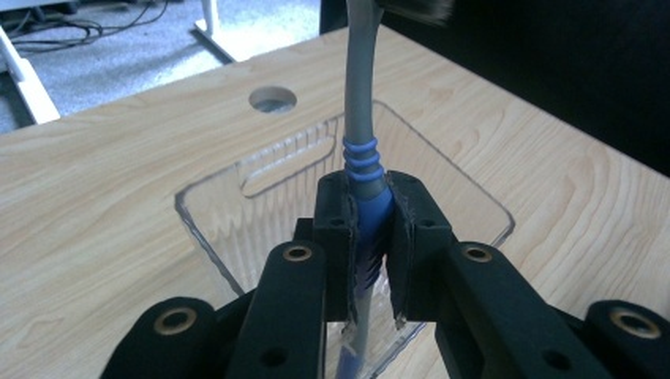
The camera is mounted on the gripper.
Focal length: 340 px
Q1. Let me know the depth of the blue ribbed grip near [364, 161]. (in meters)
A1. about 0.090 meters

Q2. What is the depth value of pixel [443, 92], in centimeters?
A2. about 41.4 centimeters

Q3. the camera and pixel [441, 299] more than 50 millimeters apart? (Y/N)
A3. Y

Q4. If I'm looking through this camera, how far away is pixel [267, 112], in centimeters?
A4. about 35.0 centimeters

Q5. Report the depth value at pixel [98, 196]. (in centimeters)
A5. about 25.8 centimeters

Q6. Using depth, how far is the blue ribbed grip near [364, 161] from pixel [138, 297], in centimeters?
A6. about 19.3 centimeters

